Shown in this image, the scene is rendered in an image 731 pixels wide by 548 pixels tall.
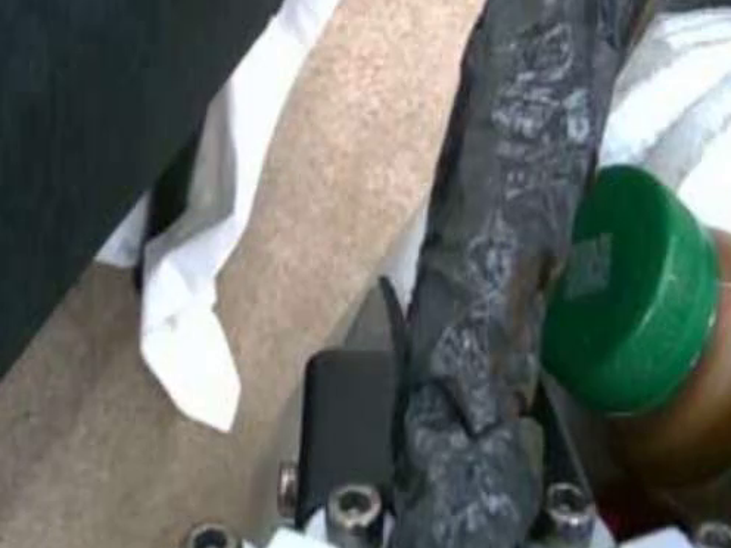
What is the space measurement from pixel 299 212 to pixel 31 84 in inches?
14.58

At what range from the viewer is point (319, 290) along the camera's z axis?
0.521m

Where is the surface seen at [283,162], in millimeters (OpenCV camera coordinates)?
(-63, -63, 551)

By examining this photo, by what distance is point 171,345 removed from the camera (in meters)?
0.430

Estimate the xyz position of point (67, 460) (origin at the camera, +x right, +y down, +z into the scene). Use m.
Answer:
(-0.175, 0.082, 0.413)

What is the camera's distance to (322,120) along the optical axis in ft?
1.902

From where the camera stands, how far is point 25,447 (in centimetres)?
40.7

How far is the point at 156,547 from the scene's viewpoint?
41.5 centimetres

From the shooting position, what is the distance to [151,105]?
0.248 m

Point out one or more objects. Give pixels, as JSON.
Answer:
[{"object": "green-capped bottle", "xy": [631, 295]}]

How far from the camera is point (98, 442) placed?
0.424m

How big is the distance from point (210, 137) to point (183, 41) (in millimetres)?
154

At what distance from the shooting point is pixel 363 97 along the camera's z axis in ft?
1.990
